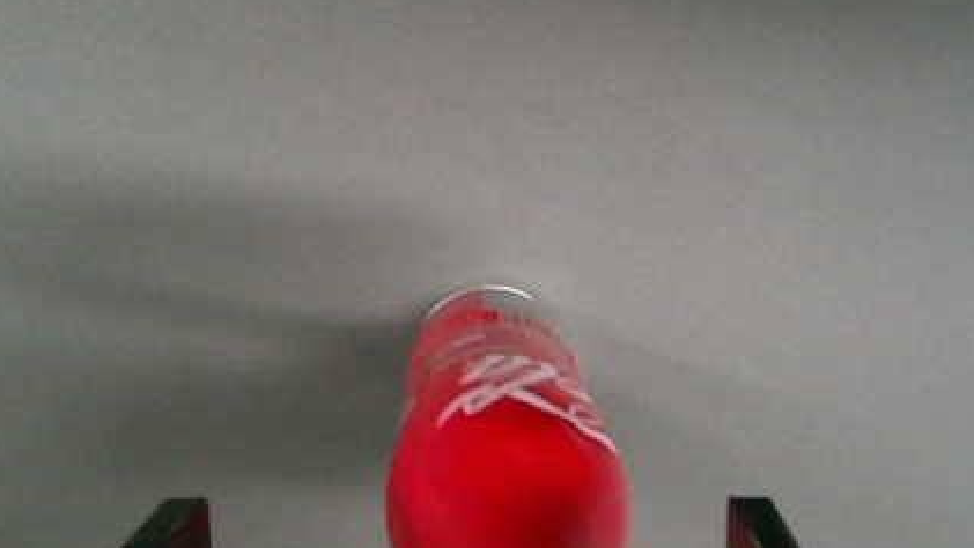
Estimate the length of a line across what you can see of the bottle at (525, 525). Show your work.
Actual span ≈ 4.2 cm
Endpoints: (390, 532), (626, 521)
Span in pixels = √((626 - 390)² + (532 - 521)²) = 236 px
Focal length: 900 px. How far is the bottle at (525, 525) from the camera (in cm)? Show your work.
Distance from the camera = focal length × actual span / span in pixels = 900 × 4.2 / 236 = 16.0 cm
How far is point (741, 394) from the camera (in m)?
0.29
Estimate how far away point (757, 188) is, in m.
0.28
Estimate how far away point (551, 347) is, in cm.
22.6
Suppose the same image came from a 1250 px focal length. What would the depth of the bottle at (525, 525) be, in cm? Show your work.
Distance from the camera = focal length × actual span / span in pixels = 1250 × 4.2 / 236 = 22.2 cm
